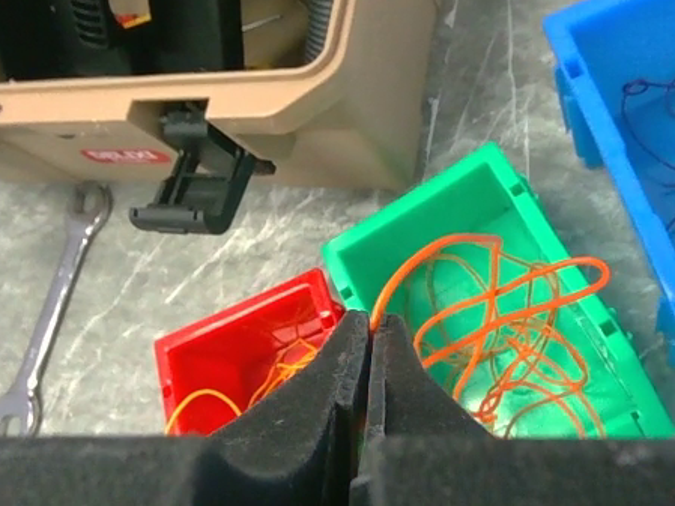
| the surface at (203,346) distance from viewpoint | 16.3 inches |
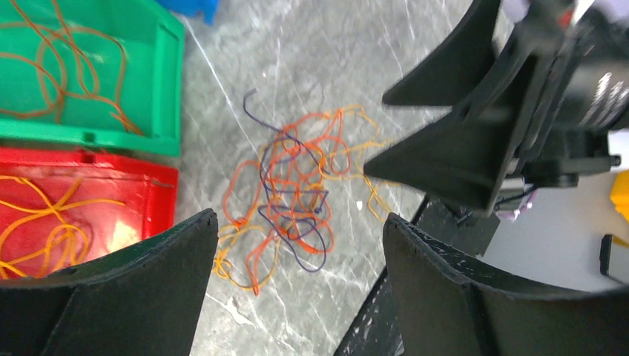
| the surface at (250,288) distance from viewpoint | 12.6 inches |
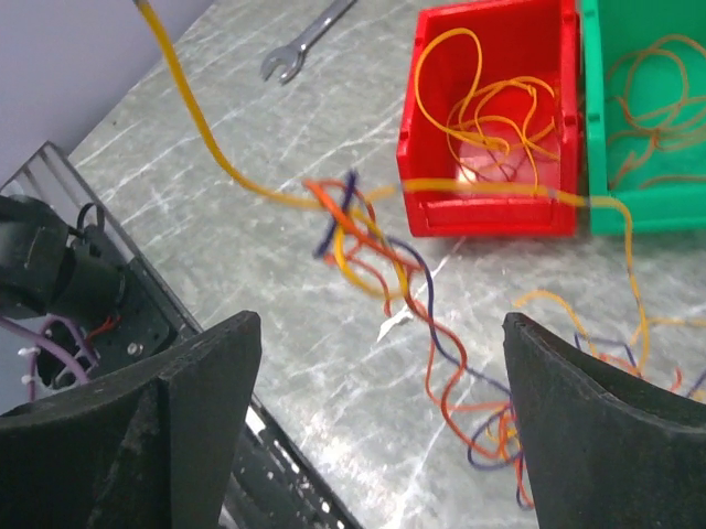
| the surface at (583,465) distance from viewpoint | 3.2 inches |
